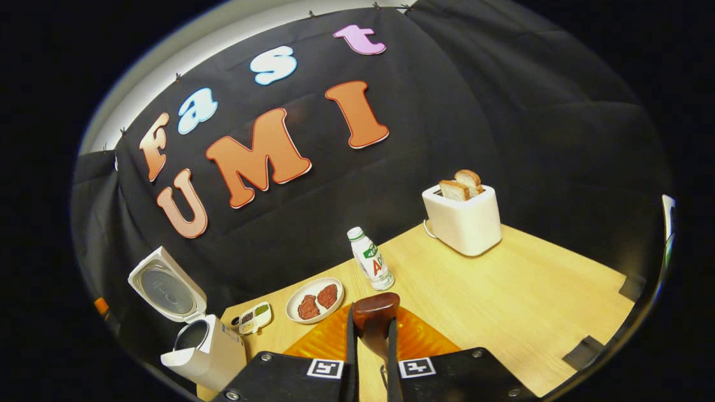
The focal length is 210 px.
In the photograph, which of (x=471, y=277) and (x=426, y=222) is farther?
(x=426, y=222)

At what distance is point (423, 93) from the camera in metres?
0.720

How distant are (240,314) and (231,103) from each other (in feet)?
3.201

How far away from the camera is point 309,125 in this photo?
694 millimetres

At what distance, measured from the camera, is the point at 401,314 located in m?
0.113

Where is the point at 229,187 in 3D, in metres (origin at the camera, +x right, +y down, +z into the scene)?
(-0.501, -0.070, 0.692)

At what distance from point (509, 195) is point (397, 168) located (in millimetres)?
609

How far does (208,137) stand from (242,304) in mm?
827

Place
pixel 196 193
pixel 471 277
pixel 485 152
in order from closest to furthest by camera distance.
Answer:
1. pixel 471 277
2. pixel 196 193
3. pixel 485 152

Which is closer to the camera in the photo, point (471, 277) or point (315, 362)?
point (315, 362)

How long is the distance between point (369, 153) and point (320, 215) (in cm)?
31.7

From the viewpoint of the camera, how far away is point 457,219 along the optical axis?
401 millimetres

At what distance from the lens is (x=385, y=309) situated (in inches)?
4.14

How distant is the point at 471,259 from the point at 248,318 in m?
0.754

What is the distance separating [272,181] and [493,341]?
80.9 centimetres

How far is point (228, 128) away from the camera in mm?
652

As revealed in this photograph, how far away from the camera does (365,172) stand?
746 mm

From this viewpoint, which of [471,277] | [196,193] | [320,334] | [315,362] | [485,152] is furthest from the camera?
[485,152]

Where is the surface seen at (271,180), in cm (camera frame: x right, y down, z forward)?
(-31.9, -9.0, 71.0)

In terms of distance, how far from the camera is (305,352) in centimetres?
7.2

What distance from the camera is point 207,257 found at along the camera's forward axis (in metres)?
0.732

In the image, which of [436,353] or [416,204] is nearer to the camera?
[436,353]

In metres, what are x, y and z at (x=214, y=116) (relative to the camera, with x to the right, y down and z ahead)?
(-0.607, -0.418, 0.633)
